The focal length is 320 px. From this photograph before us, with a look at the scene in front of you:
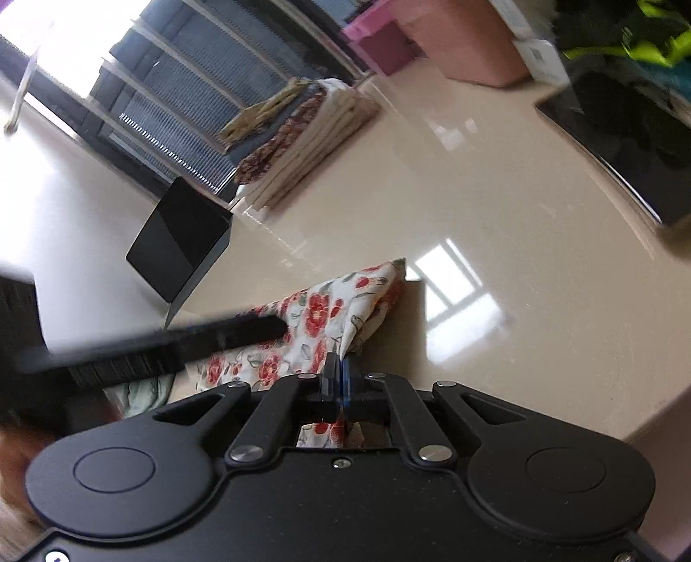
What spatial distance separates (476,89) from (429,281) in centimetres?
22.1

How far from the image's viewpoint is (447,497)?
0.142 ft

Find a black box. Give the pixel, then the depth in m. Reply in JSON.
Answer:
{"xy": [181, 241], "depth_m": 0.704}

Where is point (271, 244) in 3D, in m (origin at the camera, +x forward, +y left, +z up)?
(0.403, 0.090, 0.049)

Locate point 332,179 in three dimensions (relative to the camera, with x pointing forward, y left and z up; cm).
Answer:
(37.9, 1.2, 12.7)

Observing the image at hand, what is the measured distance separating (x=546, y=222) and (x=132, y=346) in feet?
0.721

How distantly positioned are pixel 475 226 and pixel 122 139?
100.4cm

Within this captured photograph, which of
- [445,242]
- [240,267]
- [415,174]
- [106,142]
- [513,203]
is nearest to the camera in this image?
[513,203]

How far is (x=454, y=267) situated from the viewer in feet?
0.539

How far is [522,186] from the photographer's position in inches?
6.12

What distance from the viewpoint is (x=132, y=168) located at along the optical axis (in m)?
0.773

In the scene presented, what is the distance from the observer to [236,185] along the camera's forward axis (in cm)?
84.5

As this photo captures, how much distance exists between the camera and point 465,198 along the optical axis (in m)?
0.186

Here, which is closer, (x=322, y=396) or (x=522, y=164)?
(x=322, y=396)

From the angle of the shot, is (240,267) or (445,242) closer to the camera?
(445,242)

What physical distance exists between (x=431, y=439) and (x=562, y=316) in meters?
0.085

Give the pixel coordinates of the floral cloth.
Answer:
(319, 311)

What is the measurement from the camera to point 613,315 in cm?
8.8

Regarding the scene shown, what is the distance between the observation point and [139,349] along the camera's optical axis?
0.143 meters
